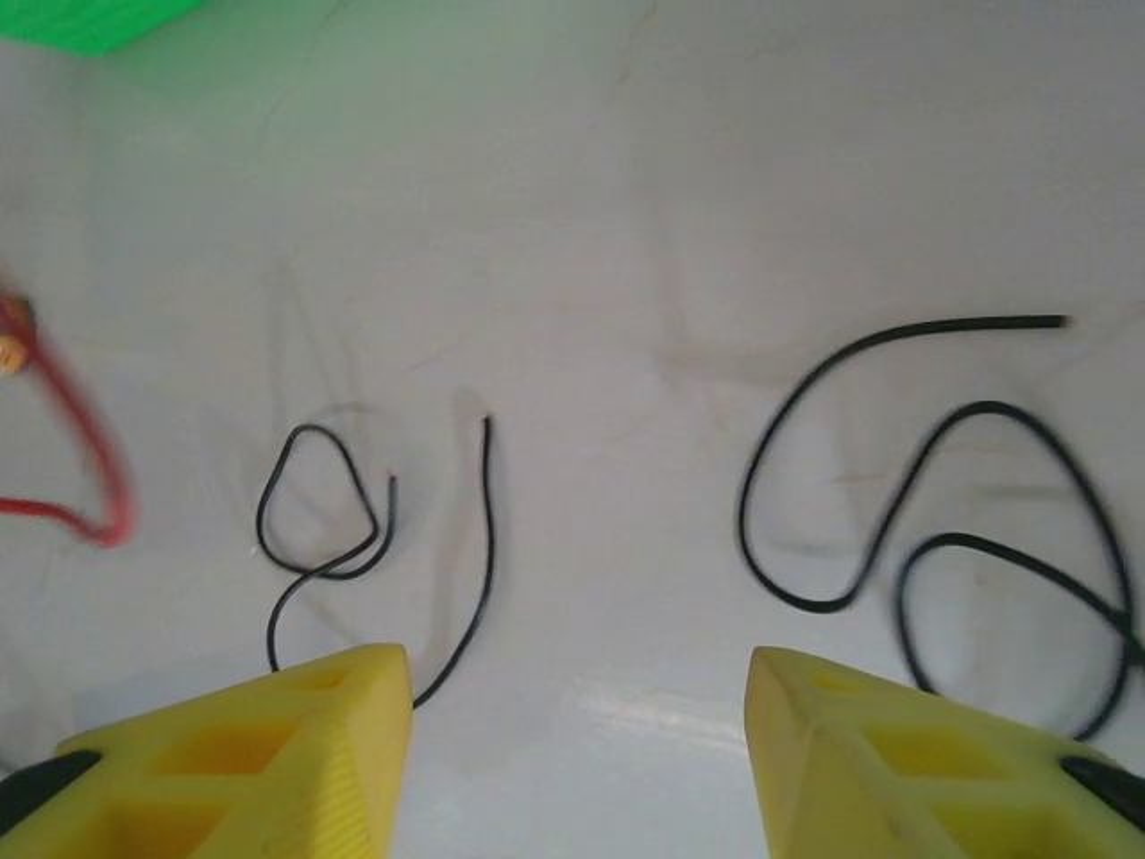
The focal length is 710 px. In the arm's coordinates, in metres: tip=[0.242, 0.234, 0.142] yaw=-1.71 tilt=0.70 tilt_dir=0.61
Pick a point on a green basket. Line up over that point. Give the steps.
Green basket: pixel (77, 36)
Spot straight below the gripper: (797, 556)
Gap right in the picture ≈ -0.360 m
Gap up in the picture ≈ 0.246 m
Picture right, in the arm's axes = (cos(yaw), sin(yaw)) = (cos(-1.71), sin(-1.71)) = (-0.139, -0.990)
Picture up, in the arm's axes = (-sin(yaw), cos(yaw)) = (0.990, -0.139)
Move = gap right * picture right + gap up * picture up = -0.360 * (-0.139, -0.990) + 0.246 * (0.990, -0.139) = (0.294, 0.322) m
Goal = tip + move = (0.242, 0.234) + (0.294, 0.322) = (0.536, 0.556) m
Distance to move = sqrt(0.294^2 + 0.322^2) = 0.436 m
Lined up already (within 0.02 m)? 0.436 >= 0.02, so no
